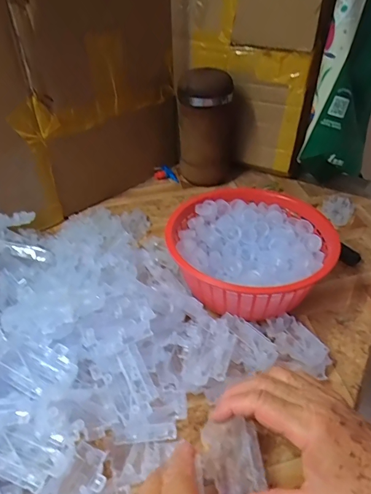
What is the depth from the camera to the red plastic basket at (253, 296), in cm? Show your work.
Edges: (166, 244), (341, 244)
Physical size parallel to the image plane ~ 20.7 cm
Size in the image = 341 - 166 = 175 px
Focal length ~ 390 px
Depth = focal length * physical size / size in the image = 390 * 20.7 / 175 = 46.1 cm
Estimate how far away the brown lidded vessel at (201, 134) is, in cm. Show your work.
Edges: (205, 67), (205, 186)
Physical size parallel to the image plane ~ 19.6 cm
Size in the image = 186 - 67 = 119 px
Depth = focal length * physical size / size in the image = 390 * 19.6 / 119 = 64.2 cm
